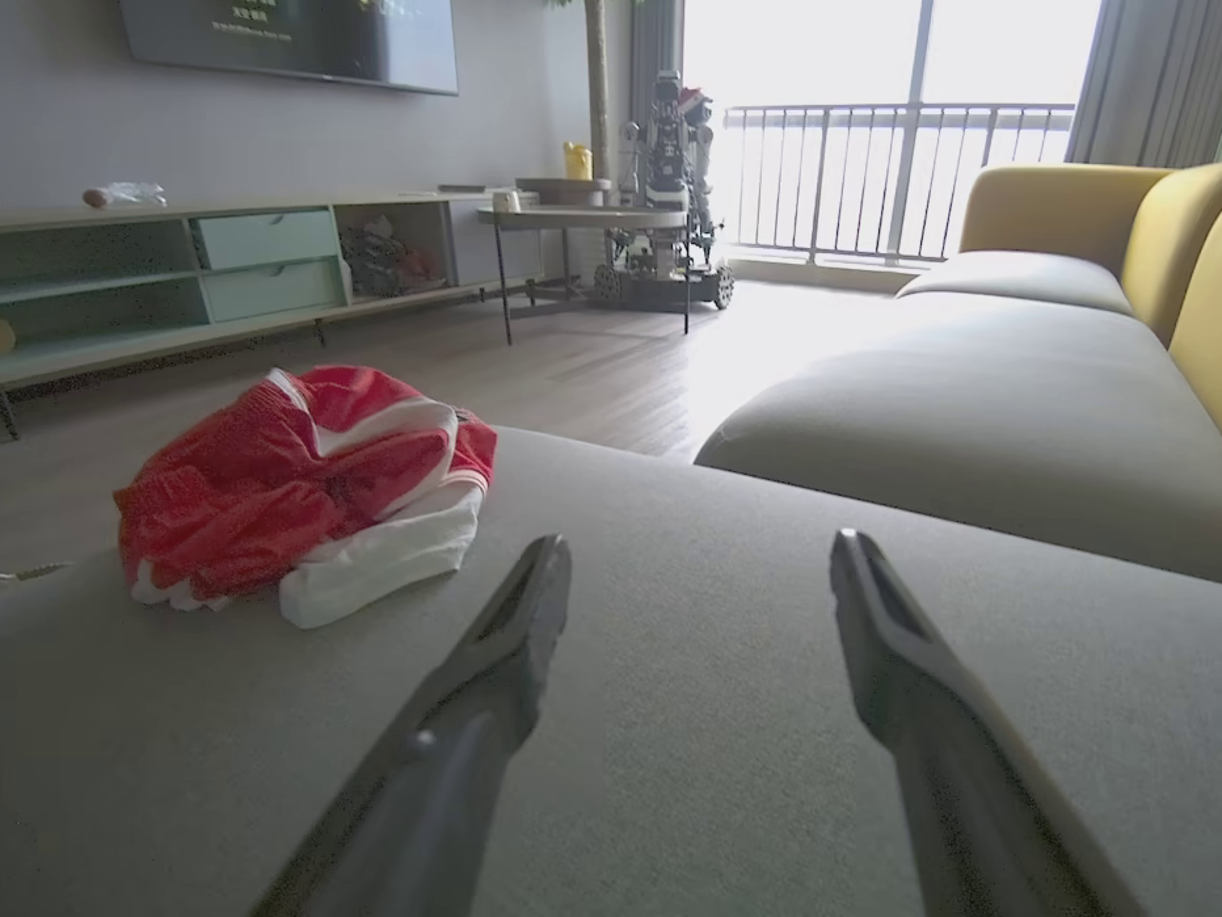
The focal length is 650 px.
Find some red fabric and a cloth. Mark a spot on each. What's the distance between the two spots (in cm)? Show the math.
Red fabric: pixel (236, 499), depth ≈ 35.6 cm
Cloth: pixel (312, 492), depth ≈ 37.7 cm
Offset across the image ≈ 3.2 cm
Depth offset = 37.7 - 35.6 = 2.1 cm
Distance = √(offset across the image² + depth offset²) = √(3.2² + 2.1²) = 3.8 cm
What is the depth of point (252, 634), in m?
0.334
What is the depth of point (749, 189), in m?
4.131
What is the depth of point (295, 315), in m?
2.116
